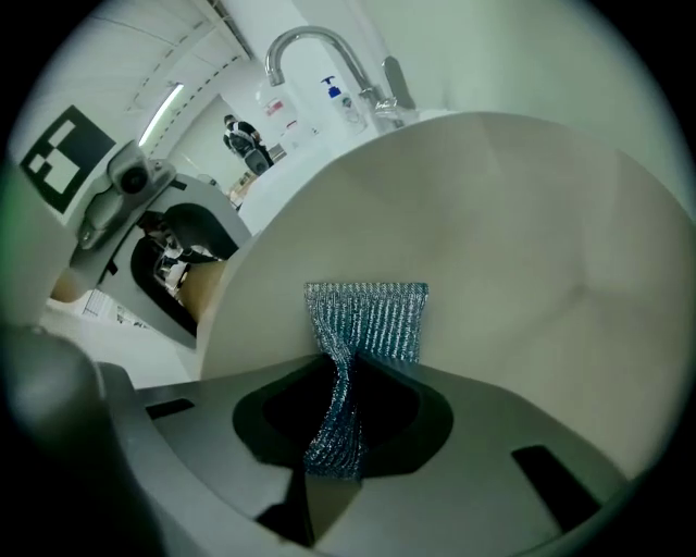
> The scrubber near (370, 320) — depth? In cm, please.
11.5 cm
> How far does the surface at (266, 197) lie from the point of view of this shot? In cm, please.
52.4 cm
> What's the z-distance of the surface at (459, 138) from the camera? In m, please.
0.086 m
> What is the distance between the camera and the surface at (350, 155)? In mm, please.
106 mm
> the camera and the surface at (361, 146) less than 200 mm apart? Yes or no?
Yes
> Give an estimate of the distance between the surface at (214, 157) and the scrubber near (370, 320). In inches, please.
175.0 in
